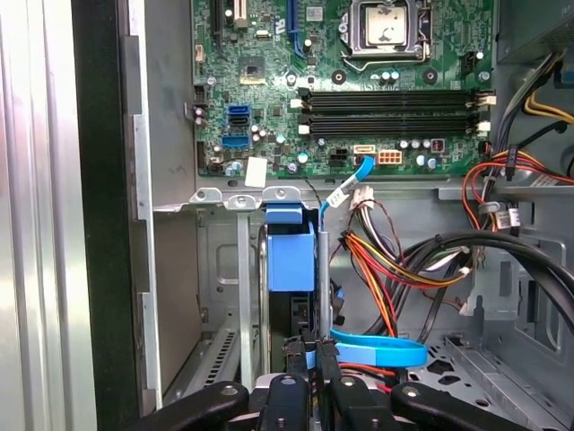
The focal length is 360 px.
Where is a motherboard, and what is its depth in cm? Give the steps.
Position in the image: (309, 85)
Endpoints: (194, 88), (490, 88)
Size in pixels = 490 - 194 = 296 px
Actual size ≈ 24.6 cm
Depth = focal length * actual size / size in pixels = 360 * 24.6 / 296 = 29.9 cm
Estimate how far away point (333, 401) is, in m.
0.111
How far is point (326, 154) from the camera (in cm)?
30.0
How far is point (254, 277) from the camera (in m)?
0.174
